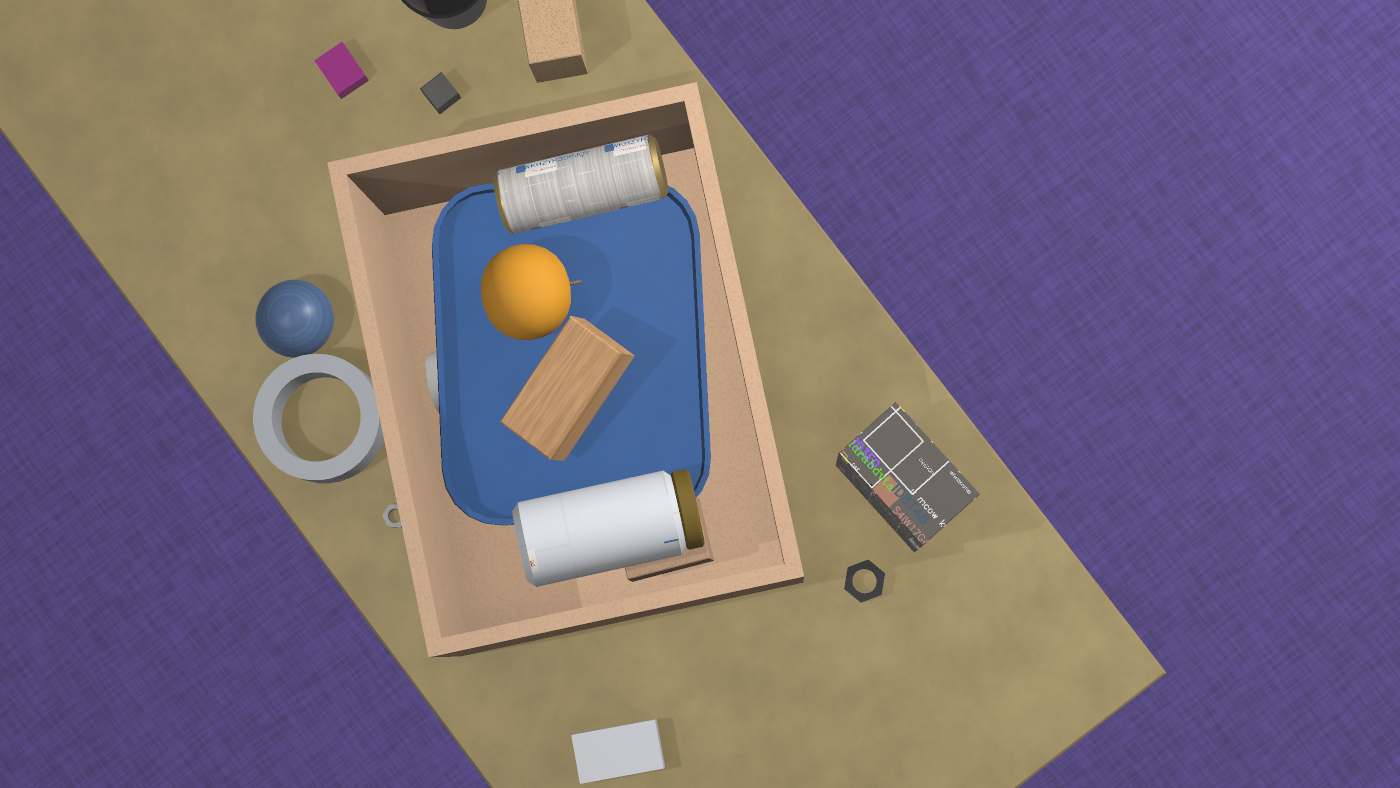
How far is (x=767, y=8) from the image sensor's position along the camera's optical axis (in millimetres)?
3237

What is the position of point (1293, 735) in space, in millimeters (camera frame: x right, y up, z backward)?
(647, -372, -3148)

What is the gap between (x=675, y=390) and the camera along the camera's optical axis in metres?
2.384

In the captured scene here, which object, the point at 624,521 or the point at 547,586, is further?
the point at 547,586

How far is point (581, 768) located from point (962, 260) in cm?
98.1

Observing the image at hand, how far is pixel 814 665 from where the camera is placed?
8.085ft

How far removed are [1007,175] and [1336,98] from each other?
1.229ft

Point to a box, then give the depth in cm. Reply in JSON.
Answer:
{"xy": [905, 477], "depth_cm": 231.5}

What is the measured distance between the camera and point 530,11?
7.997 feet

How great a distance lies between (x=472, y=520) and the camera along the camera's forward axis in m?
2.482

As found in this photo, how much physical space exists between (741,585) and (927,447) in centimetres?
19.5

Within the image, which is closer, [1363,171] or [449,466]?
[449,466]

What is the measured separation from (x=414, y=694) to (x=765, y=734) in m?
0.813

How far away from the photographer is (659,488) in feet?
7.510

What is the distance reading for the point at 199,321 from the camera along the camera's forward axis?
250.7cm

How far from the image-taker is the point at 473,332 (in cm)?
236.7

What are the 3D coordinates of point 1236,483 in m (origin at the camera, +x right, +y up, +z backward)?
(0.590, -0.098, -3.174)

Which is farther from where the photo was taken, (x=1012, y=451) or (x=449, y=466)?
(x=1012, y=451)
